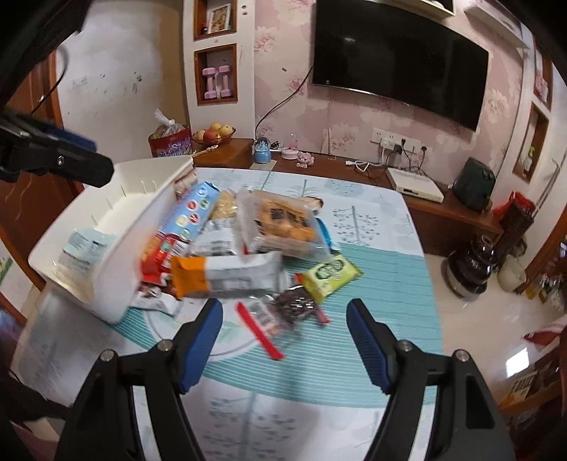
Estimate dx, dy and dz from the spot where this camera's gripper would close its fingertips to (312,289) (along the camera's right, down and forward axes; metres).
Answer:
(0.032, 0.018, 0.123)

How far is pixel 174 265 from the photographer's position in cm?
23.2

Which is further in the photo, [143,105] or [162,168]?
[143,105]

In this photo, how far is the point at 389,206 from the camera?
1.326 feet

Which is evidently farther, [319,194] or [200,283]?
[319,194]

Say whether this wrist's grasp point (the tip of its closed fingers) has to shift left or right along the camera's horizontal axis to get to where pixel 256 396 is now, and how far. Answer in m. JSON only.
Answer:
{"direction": "left", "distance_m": 0.029}

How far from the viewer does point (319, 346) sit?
0.708ft

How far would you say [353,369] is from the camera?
195 mm

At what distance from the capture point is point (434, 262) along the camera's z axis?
1167 mm

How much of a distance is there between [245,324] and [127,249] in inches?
6.95

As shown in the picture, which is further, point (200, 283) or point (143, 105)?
point (143, 105)

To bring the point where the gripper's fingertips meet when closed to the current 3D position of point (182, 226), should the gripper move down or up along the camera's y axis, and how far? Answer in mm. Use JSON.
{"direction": "up", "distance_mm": 59}

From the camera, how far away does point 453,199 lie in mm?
1062

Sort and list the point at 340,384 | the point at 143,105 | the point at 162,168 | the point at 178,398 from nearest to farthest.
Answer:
the point at 178,398, the point at 340,384, the point at 162,168, the point at 143,105

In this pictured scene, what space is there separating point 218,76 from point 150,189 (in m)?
1.10

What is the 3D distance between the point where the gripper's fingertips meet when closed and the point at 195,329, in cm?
6.1

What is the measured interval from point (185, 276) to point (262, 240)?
101mm

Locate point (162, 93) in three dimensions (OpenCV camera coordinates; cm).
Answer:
(-145.1, -178.1, 180.5)

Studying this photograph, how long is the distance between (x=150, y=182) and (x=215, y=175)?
0.16 m

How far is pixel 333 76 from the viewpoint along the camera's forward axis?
903 mm

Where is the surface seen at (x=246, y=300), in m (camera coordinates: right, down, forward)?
(-0.047, 0.070, 0.256)

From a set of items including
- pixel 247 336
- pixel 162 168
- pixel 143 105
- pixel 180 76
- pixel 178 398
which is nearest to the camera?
pixel 178 398

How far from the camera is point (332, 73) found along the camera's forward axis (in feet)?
2.93

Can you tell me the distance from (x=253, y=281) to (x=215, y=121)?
1303 millimetres

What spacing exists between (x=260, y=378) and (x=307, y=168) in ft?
3.69

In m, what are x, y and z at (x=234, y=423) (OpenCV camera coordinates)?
(-0.048, 0.174, 0.153)

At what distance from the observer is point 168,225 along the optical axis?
0.859 feet
